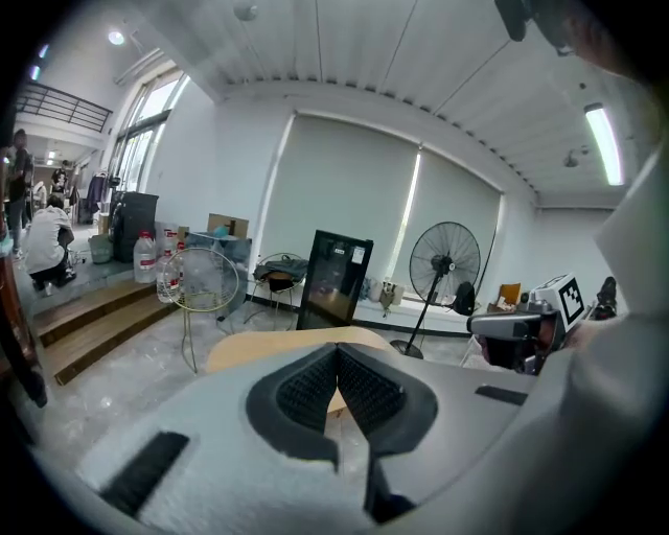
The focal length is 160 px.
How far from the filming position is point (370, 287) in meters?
1.904

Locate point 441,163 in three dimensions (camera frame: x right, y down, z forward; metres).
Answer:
(1.531, -1.463, 1.748)

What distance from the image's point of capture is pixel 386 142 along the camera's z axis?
5.574 feet

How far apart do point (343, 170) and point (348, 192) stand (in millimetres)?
290

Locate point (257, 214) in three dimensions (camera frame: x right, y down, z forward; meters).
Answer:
(-0.877, -0.590, 1.659)

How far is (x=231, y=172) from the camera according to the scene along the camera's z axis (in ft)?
5.073

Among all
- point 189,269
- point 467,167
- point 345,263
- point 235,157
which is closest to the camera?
point 345,263

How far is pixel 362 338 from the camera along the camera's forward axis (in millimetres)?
958

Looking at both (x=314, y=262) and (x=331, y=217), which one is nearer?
(x=314, y=262)

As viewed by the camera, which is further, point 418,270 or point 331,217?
point 331,217

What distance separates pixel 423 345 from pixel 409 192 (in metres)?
1.982

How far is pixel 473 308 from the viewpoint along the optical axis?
197.6 centimetres

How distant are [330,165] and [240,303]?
2.018 metres

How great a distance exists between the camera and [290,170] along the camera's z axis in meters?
1.749

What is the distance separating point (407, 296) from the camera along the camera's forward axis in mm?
2115

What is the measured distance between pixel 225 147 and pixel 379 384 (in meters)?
2.524

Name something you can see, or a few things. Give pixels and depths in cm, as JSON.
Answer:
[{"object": "table", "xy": [261, 347], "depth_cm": 67.4}]

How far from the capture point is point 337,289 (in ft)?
3.467
